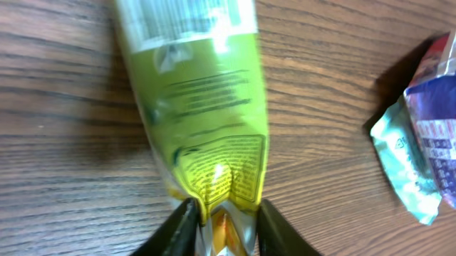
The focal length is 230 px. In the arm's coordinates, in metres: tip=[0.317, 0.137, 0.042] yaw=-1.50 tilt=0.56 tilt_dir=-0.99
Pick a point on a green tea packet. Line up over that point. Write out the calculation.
Green tea packet: pixel (406, 168)
Where the gripper would land: (186, 173)
Error right in the image ≈ 0.215 m
Error up in the image ≈ -0.025 m (as if seen from straight overhead; perspective puts the point's pixel above the landing spot)
Image right, in the arm's axes = (cos(yaw), sin(yaw)) = (cos(-1.50), sin(-1.50)) = (0.071, -0.997)
Image up, in the arm's axes = (-sin(yaw), cos(yaw)) = (0.997, 0.071)
Move = error right × image right + error up × image up = 0.215 × (0.071, -0.997) + (-0.025) × (0.997, 0.071) = (-0.010, -0.216) m
Target = tip + move = (0.317, 0.137) + (-0.010, -0.216) = (0.307, -0.079) m
Distance to move = √((-0.010)² + (-0.216)²) = 0.216 m
Already lined up (within 0.02 m)? 0.216 ≥ 0.02, so no
